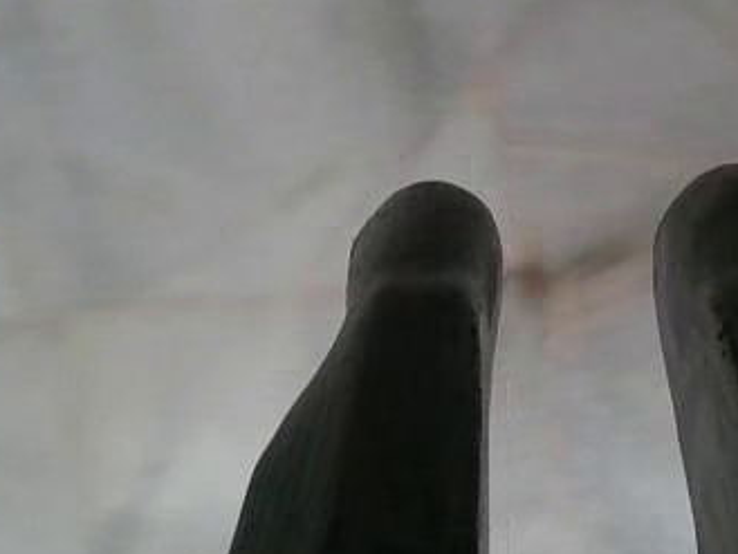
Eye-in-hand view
Input: What depth does the camera see the point at (229,368) at? (Unit: mm) Don't use digits.
Output: Six hundred eighty-six millimetres.
Input: Tell me the distance from the camera to the point at (732,357). (Unit: mm) Don't use digits.
Output: Sixty-seven millimetres.
Input: Distance between the point at (615,344) and the point at (622,541) please
(Unit: mm) Don't use digits.
Output: One hundred thirty-nine millimetres.
Input: Check if the point at (615,344) is closer to camera than the point at (54,218). Write 1 for yes and 0 for no.
Output: 1
Input: How far does the camera sit from the point at (290,158)? (Unit: mm) Don't use digits.
Output: Six hundred fifty millimetres.
Input: Give me the depth of the point at (622,541). (Unit: mm) Don't use digits.
Output: Six hundred thirty-six millimetres.
